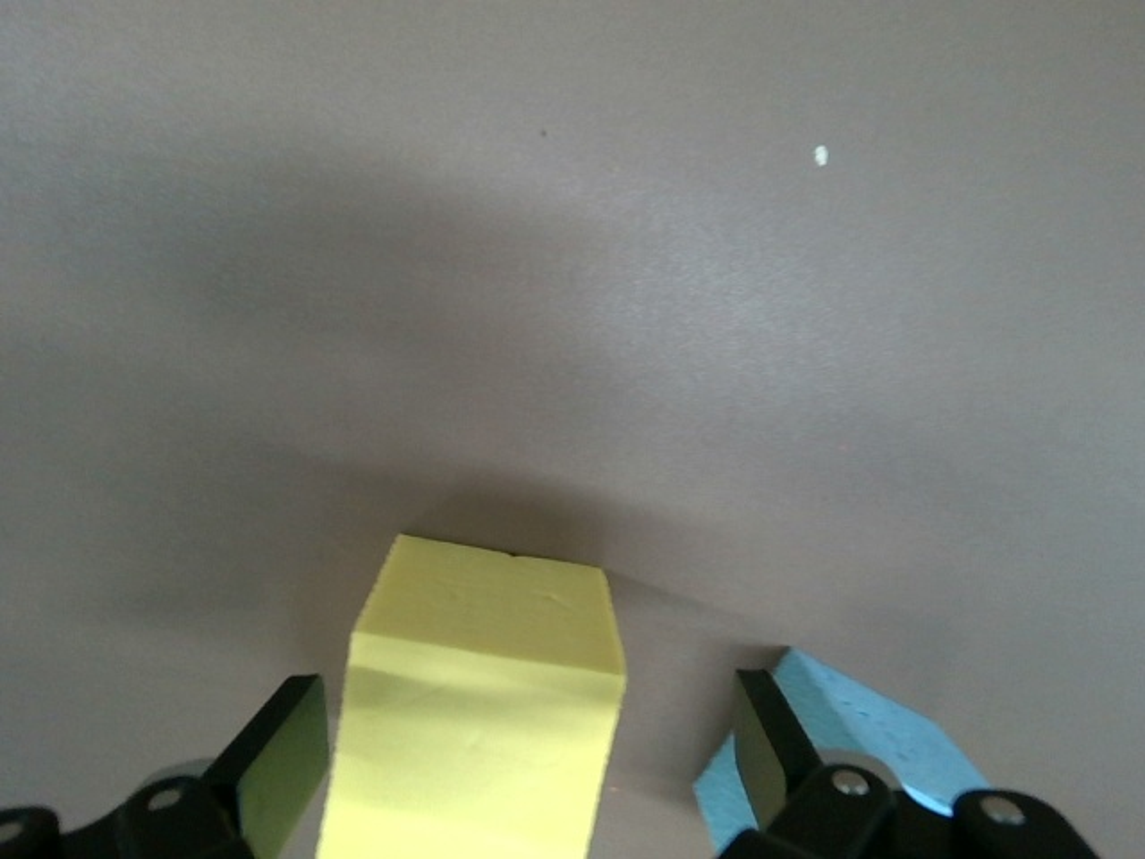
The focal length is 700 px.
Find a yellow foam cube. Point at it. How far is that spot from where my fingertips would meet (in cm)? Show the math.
Where the fingertips would meet: pixel (531, 684), depth: about 16.4 cm
Yellow foam cube: pixel (487, 670), depth: about 15.1 cm
Ahead = object depth - fingertip depth = 15.1 - 16.4 = -1.3 cm
Right of the fingertips: about -0.9 cm
Down from the fingertips: about -0.8 cm
Total distance = sqrt(ahead^2 + right^2 + down^2) = sqrt((-1.3)^2 + (-0.9)^2 + (-0.8)^2) = 1.8 cm
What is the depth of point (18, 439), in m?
0.189
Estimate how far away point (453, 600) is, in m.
0.171
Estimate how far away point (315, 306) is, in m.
0.187
